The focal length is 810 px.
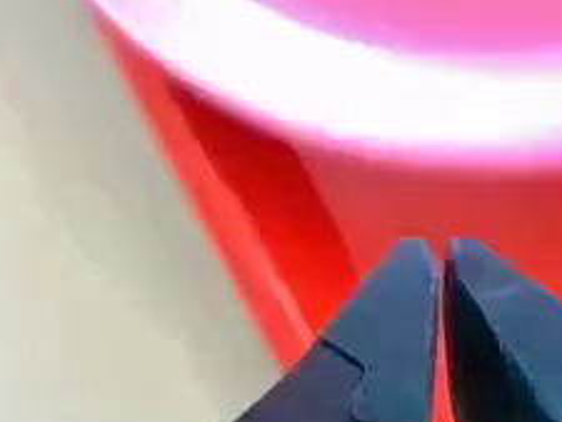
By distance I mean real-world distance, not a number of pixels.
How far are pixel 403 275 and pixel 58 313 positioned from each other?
6.40 inches

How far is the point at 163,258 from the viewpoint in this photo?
0.724 feet

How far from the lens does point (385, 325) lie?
0.079m

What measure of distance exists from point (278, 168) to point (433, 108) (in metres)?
0.043

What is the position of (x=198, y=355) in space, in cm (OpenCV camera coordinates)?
(-2.1, 3.7, 21.9)

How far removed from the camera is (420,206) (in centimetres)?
18.7

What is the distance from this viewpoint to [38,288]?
0.237 meters

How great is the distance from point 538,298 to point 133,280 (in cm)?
15.5

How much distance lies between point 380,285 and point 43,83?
16.6 cm

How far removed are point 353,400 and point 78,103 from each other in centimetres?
17.8

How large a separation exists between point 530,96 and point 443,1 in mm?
29

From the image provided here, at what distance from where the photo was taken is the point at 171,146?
0.206 meters

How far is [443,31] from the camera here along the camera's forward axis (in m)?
0.178

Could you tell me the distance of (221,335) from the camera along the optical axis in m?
0.216

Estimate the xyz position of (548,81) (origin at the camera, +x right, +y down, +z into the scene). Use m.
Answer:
(0.058, -0.028, 0.169)

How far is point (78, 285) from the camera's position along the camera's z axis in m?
0.232

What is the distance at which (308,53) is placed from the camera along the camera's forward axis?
18.6 cm

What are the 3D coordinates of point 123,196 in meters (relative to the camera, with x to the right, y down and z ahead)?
(-0.041, -0.004, 0.224)
